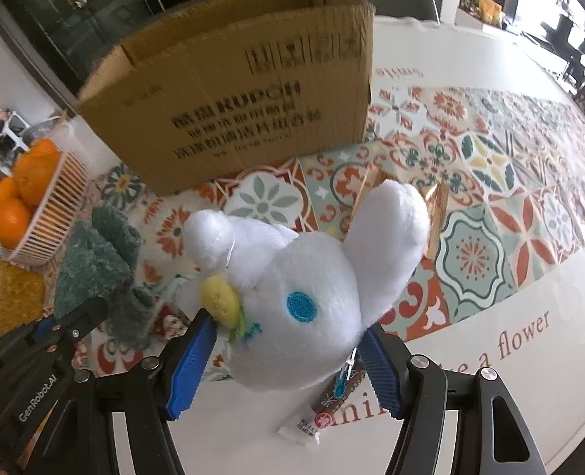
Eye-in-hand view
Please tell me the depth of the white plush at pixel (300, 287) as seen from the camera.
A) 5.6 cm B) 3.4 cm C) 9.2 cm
C) 9.2 cm

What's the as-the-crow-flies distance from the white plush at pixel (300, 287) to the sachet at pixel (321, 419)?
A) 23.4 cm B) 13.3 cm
B) 13.3 cm

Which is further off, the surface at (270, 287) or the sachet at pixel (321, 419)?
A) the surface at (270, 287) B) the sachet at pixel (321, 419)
B) the sachet at pixel (321, 419)

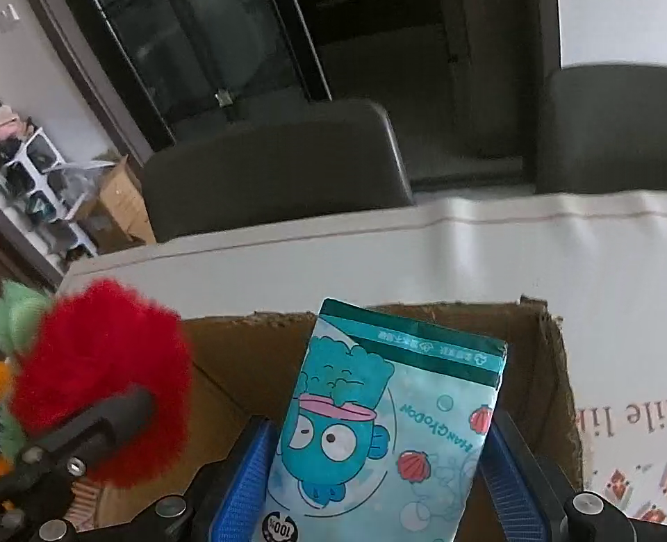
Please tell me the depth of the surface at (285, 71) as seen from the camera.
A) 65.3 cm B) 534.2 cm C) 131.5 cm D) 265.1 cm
C) 131.5 cm

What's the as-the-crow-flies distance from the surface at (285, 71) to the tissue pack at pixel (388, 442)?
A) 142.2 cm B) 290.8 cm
A) 142.2 cm

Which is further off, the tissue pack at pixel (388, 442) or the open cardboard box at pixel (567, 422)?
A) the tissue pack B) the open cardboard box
B) the open cardboard box

